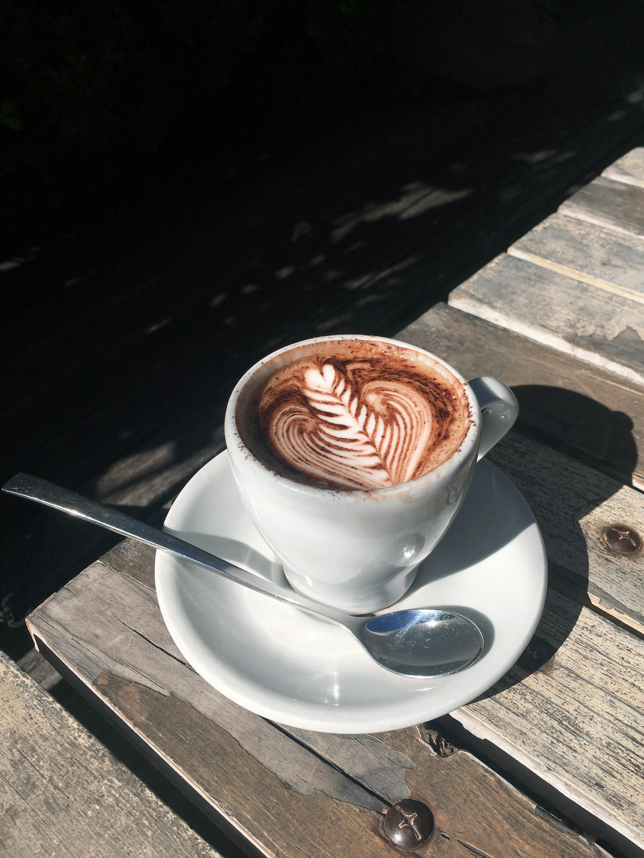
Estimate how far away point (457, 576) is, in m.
0.274
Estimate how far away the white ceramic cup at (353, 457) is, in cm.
26.6
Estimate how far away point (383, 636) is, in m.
0.272
